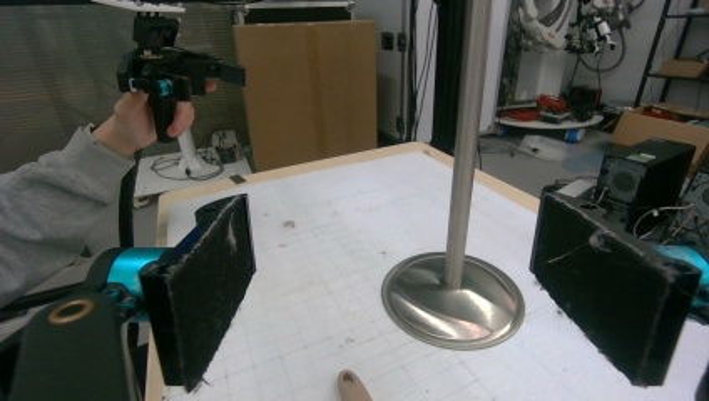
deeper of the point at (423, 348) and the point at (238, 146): The point at (238, 146)
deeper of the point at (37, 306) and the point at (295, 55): The point at (295, 55)
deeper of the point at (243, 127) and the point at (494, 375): The point at (243, 127)
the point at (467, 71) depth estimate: 1 foot
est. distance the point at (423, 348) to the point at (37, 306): 5 feet
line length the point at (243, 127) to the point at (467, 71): 8 feet
